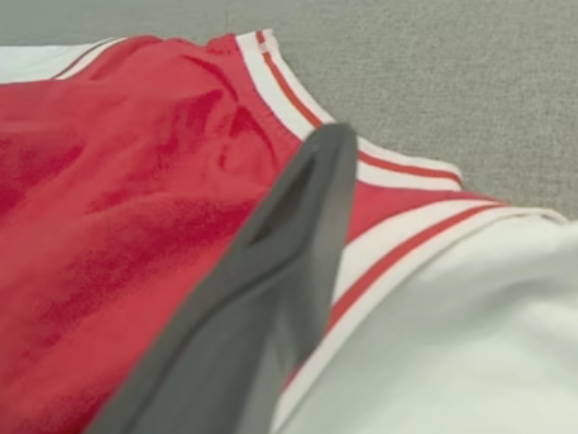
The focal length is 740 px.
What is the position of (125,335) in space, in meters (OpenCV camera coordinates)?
(-0.037, 0.028, 0.200)

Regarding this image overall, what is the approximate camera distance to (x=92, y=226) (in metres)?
0.210

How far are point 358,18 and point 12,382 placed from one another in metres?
0.240

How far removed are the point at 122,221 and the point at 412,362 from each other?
0.269 ft

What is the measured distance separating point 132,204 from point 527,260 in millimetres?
103

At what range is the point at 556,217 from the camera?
189 millimetres

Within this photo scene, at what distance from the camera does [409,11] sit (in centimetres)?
37.1

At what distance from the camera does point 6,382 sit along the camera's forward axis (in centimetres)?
20.0

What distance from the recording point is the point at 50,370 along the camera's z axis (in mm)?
200

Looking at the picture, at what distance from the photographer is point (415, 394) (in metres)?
0.190

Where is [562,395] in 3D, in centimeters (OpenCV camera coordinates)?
(6.5, 4.4, 17.6)

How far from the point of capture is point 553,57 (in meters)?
0.294

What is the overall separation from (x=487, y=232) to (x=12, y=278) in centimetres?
11.5

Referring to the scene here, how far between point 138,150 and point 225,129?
0.113 feet

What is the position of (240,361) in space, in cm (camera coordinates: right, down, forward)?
(-0.4, 1.4, 7.8)

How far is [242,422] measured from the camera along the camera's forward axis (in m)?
0.074

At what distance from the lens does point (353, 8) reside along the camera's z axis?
0.391 m
